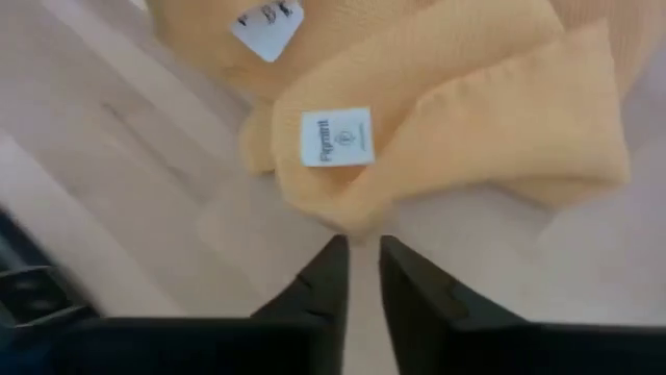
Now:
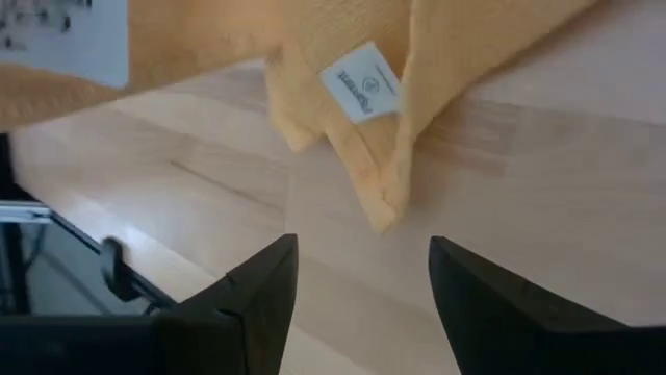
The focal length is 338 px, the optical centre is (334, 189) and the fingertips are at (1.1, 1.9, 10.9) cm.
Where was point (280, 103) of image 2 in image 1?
[254, 132]
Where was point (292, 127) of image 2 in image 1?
[251, 154]
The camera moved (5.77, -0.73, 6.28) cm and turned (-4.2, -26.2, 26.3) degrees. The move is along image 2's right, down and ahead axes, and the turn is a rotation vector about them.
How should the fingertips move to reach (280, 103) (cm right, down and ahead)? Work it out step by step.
Match in image 1: (254, 132)
Lens distortion: small
With the camera's turn undone = (254, 132) rotated by (4.2, 26.2, -26.3) degrees = (383, 114)
Parallax in x = 383 − 280 = 103 px
Pixels from centre = 383 − 334 = 49 px
Depth = (focal length × move right − pixels from centre × move ahead) / parallax = (338 × 5.77 − 49 × 6.28) / 103 = (1950.26 − 307.72) / 103 = 1642.54 / 103 = 15.9 cm
Right of the camera = (x − centre x) × depth / focal length = (280 − 334) × 15.9 / 338 = -2.5 cm
Down from the camera = (y − centre y) × depth / focal length = (103 − 189) × 15.9 / 338 = -4.0 cm
From the fingertips = (right, down, depth) − fingertips = (-2.5, -4.0, 15.9) − (1.1, 1.9, 10.9) = (-3.6, -5.9, 5.0) cm
Between the fingers? no
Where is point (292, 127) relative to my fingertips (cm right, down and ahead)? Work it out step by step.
Match in image 1: (251, 154)
Lens distortion: small
With the camera's turn undone = (251, 154) rotated by (4.2, 26.2, -26.3) degrees = (390, 135)
Parallax in x = 390 − 292 = 98 px
Pixels from centre = 390 − 334 = 56 px
Depth = (focal length × move right − pixels from centre × move ahead) / parallax = (338 × 5.77 − 56 × 6.28) / 98 = (1950.26 − 351.68) / 98 = 1598.58 / 98 = 16.3 cm
Right of the camera = (x − centre x) × depth / focal length = (292 − 334) × 16.3 / 338 = -2.0 cm
Down from the camera = (y − centre y) × depth / focal length = (127 − 189) × 16.3 / 338 = -3.0 cm
From the fingertips = (right, down, depth) − fingertips = (-2.0, -3.0, 16.3) − (1.1, 1.9, 10.9) = (-3.1, -4.9, 5.4) cm
Between the fingers? no
